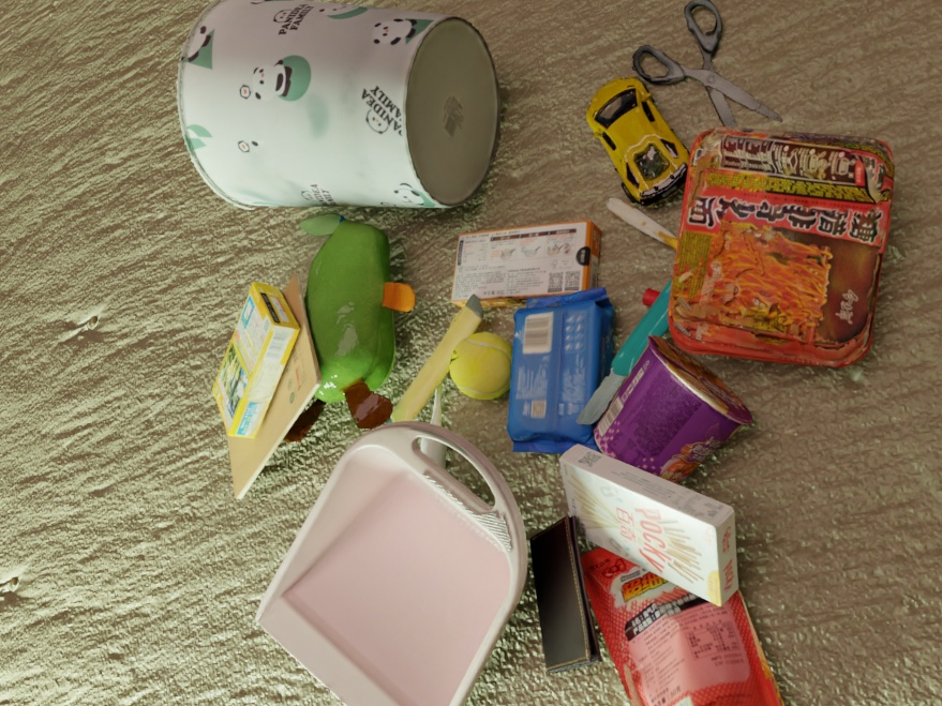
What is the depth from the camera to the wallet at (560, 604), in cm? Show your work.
Opposite edges: (548, 526), (574, 668)
Real span across the line of sight: about 12.4 cm
Apparent span = sqrt((574 - 548)^2 + (668 - 526)^2) = 144 px
Focal length: about 980 px
Distance = focal length * real span / apparent span = 980 * 12.4 / 144 = 84.4 cm
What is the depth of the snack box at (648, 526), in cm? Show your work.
Opposite edges: (561, 478), (736, 559)
Real span across the line of sight: about 15.5 cm
Apparent span = sqrt((736 - 561)^2 + (559 - 478)^2) = 193 px
Distance = focal length * real span / apparent span = 980 * 15.5 / 193 = 78.7 cm
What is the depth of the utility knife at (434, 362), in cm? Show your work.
Opposite edges: (480, 299), (397, 422)
Real span across the line of sight: about 14.6 cm
Apparent span = sqrt((480 - 397)^2 + (422 - 299)^2) = 148 px
Distance = focal length * real span / apparent span = 980 * 14.6 / 148 = 96.7 cm
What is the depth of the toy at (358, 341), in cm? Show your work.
Opposite edges: (316, 215), (300, 440)
Real span across the line of sight: about 23.3 cm
Apparent span = sqrt((316 - 300)^2 + (440 - 215)^2) = 226 px
Distance = focal length * real span / apparent span = 980 * 23.3 / 226 = 101.0 cm
